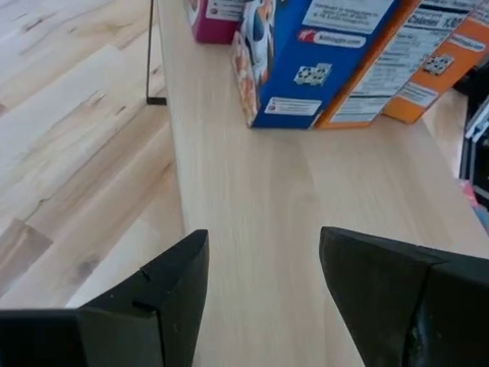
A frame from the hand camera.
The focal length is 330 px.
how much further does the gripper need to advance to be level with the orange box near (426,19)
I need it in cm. 7.6
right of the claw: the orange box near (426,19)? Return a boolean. True
